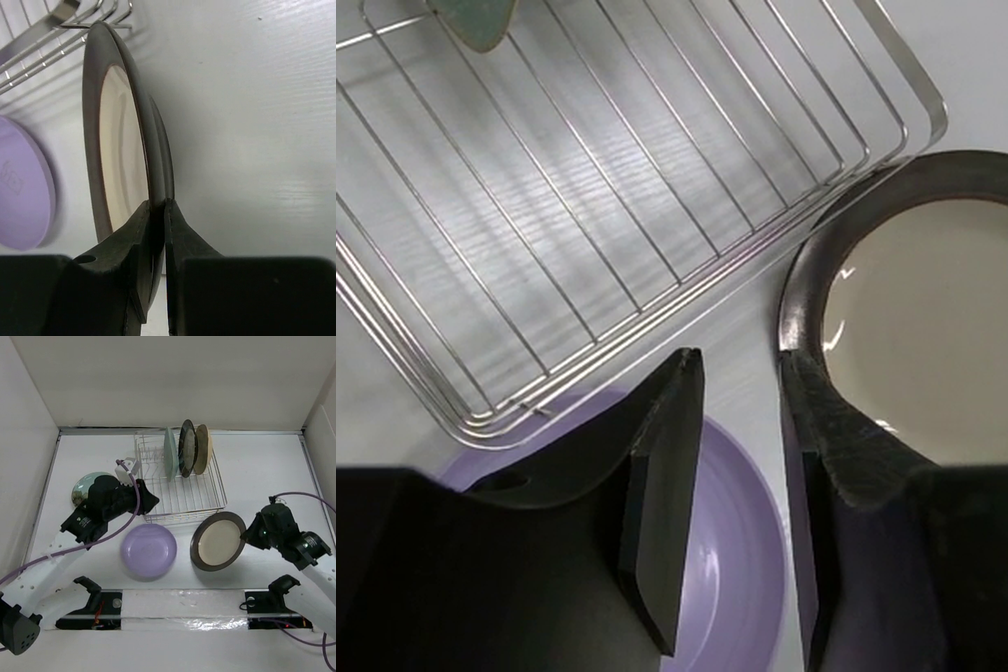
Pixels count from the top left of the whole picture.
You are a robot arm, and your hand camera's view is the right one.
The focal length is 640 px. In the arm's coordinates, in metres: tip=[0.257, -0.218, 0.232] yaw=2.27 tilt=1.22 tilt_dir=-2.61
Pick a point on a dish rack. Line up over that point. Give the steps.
Dish rack: pixel (563, 183)
Where the gripper would land: (580, 430)
Gap right in the picture ≈ -0.022 m
Gap up in the picture ≈ 0.137 m
Picture right, in the arm's axes = (cos(yaw), sin(yaw)) = (cos(2.27), sin(2.27)) = (-0.644, 0.765)
Picture up, in the arm's axes = (-sin(yaw), cos(yaw)) = (-0.765, -0.644)
Move = gap right * picture right + gap up * picture up = -0.022 * (-0.644, 0.765) + 0.137 * (-0.765, -0.644) = (-0.091, -0.105) m
Goal = tip + move = (0.257, -0.218) + (-0.091, -0.105) = (0.166, -0.323) m
Distance to move = sqrt((-0.091)^2 + (-0.105)^2) = 0.139 m
Lined up before the move (within 0.02 m)? 0.139 >= 0.02, so no
